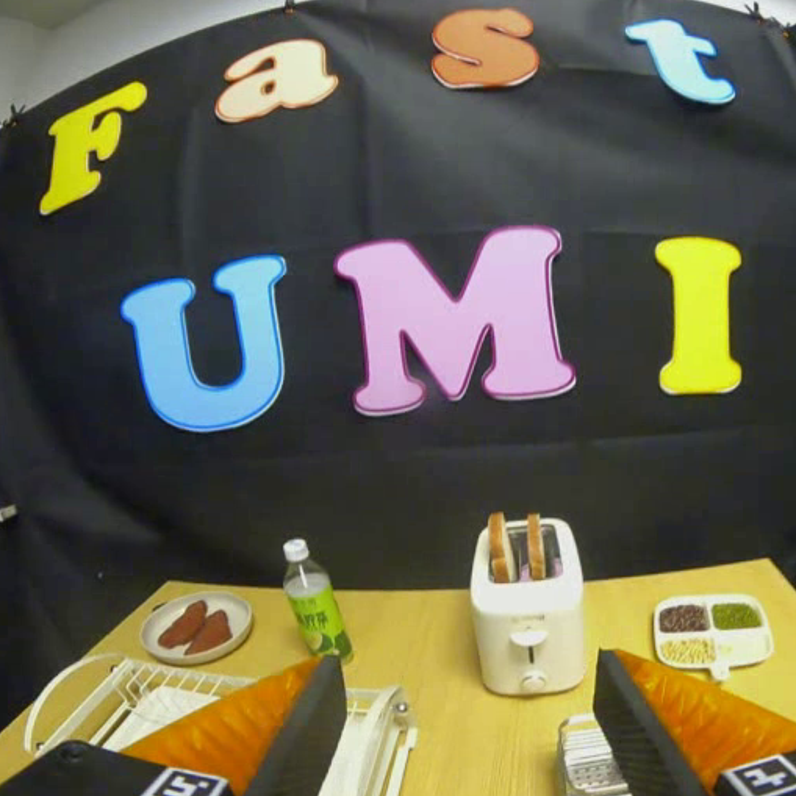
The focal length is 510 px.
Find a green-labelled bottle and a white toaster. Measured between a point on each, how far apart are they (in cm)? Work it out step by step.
Green-labelled bottle: pixel (308, 588), depth ≈ 59.5 cm
White toaster: pixel (524, 615), depth ≈ 50.1 cm
Offset across the image ≈ 25.6 cm
Depth offset = 59.5 - 50.1 = 9.4 cm
Straight-line distance = √(offset across the image² + depth offset²) = √(25.6² + 9.4²) = 27.3 cm
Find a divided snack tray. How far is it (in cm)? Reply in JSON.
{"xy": [712, 646], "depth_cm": 55.7}
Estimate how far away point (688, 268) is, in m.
0.73
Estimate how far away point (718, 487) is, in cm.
85.0
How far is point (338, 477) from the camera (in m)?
0.85
